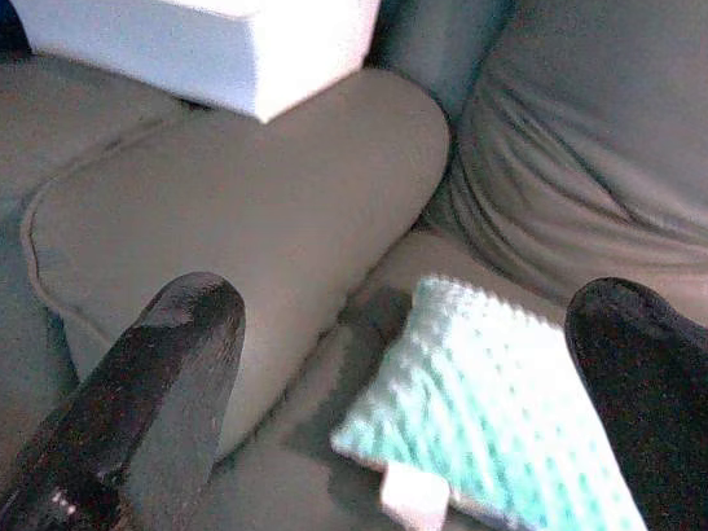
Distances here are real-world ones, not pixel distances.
(1) Distance, the spot at pixel (x=690, y=452) to the spot at pixel (x=187, y=196)?
Solution: 43.4 centimetres
(2) what's the real distance the spot at pixel (x=357, y=137) to the spot at pixel (x=275, y=385)
Solution: 32.2 centimetres
(3) Find the depth of the spot at pixel (x=434, y=99).
Solution: 79.4 centimetres
